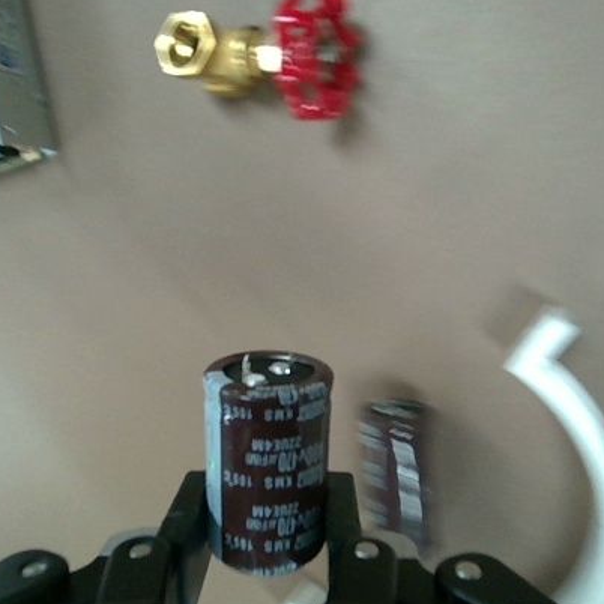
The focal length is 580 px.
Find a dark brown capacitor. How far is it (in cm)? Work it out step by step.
Position in the image: (269, 457)
Endpoints: (268, 350), (268, 576)
Span in the image = 576 - 350 = 226 px
True span ≈ 5.3 cm
Distance = focal length · true span / span in the image = 580 · 5.3 / 226 = 13.6 cm
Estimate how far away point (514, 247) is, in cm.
23.1
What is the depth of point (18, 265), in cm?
32.2
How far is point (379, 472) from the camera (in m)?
0.239
